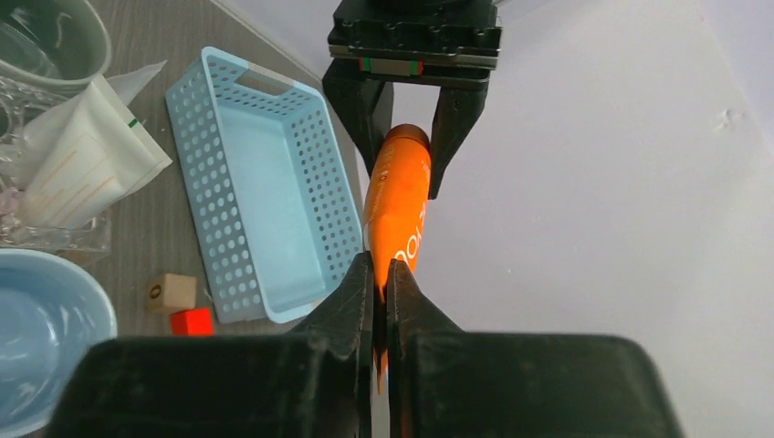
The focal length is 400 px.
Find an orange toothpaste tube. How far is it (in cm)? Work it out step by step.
Position in the image: (399, 187)
Opposite edges: (365, 210), (423, 219)
Size in pixels = √((423 − 365)² + (219 − 210)²) = 59 px
True size ≈ 2.4 cm
Distance from the camera = focal length × true size / size in pixels = 400 × 2.4 / 59 = 16.3 cm
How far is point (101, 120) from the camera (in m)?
0.187
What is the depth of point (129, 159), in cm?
19.4
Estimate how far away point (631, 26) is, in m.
0.605
